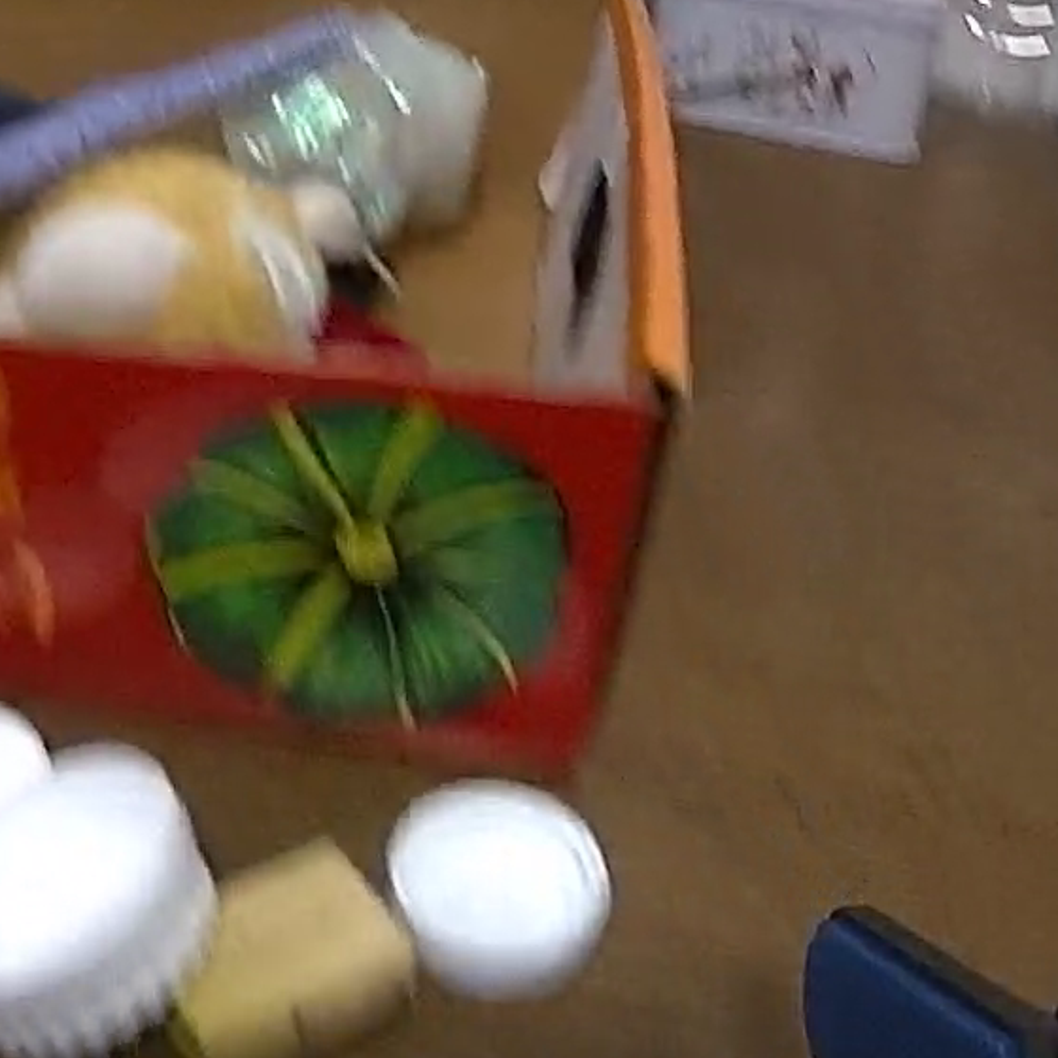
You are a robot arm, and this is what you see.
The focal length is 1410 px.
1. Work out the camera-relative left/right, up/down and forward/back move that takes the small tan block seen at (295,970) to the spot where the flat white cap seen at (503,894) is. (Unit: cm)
Right by 3 cm, up by 1 cm, forward by 1 cm.
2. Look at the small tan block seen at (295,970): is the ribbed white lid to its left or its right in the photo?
Left.
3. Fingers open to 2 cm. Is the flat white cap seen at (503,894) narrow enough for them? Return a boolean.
False
